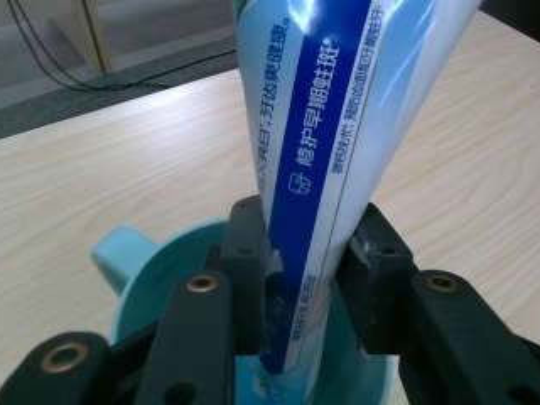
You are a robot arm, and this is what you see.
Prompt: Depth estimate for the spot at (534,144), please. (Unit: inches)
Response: about 14 inches

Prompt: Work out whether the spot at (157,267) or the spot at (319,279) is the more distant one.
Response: the spot at (157,267)

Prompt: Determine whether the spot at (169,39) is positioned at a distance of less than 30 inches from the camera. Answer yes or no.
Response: no

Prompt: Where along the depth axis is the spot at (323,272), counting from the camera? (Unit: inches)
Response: about 3 inches

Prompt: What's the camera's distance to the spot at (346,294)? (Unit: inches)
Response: about 4 inches

